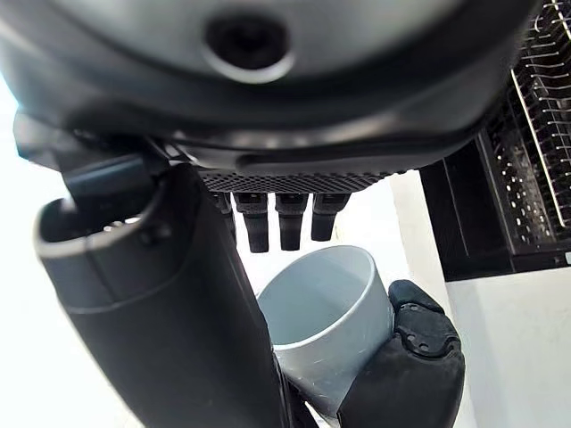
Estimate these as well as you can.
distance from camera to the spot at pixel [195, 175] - 0.062 meters
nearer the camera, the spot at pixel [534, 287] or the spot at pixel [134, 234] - the spot at pixel [134, 234]
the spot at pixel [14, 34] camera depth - 0.038 meters
